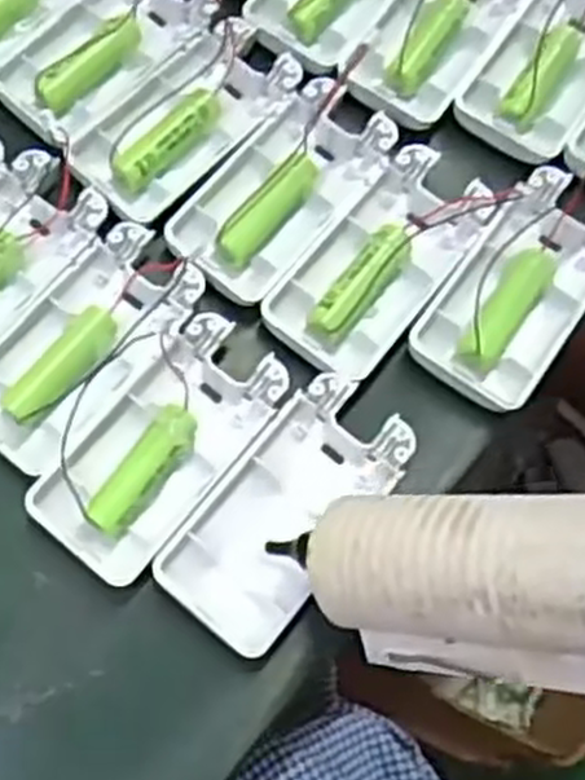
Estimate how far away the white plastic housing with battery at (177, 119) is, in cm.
37.8
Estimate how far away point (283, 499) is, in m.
0.322
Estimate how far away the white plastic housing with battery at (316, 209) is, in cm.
36.8
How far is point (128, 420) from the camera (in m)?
0.328
